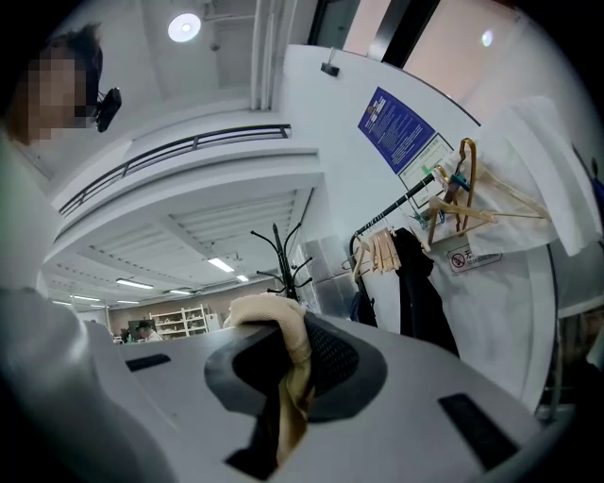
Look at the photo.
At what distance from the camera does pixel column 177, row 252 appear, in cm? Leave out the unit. 232.4
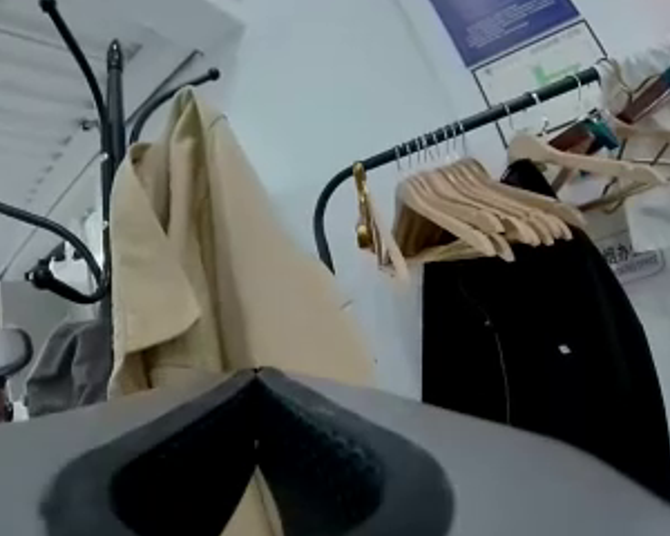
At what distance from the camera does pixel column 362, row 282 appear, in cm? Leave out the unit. 91.1
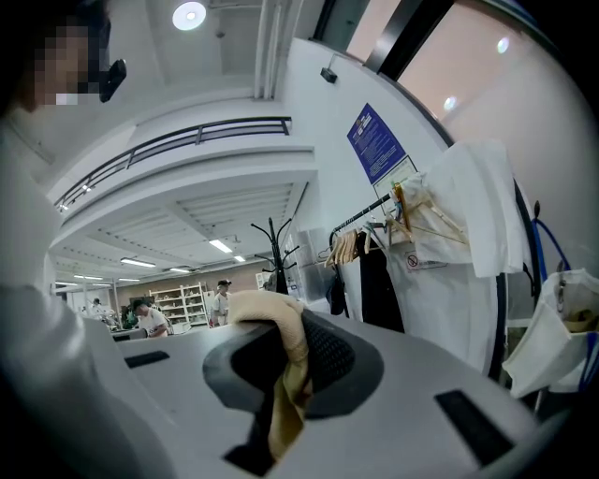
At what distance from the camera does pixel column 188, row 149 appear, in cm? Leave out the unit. 112.7
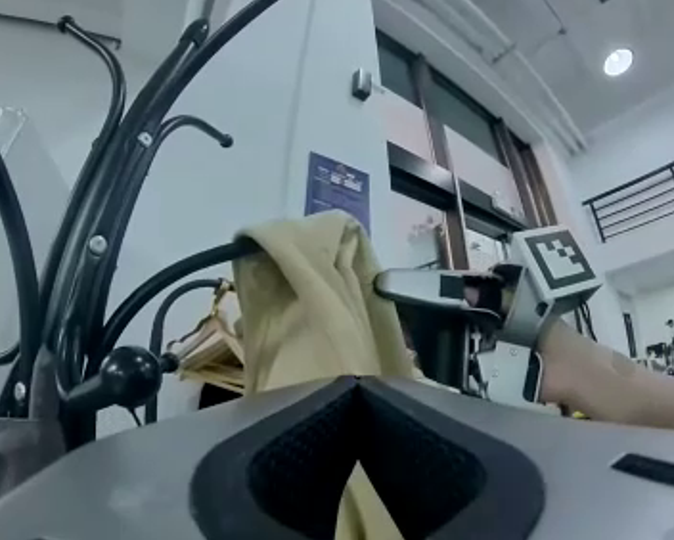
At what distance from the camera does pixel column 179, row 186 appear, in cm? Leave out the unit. 82.7
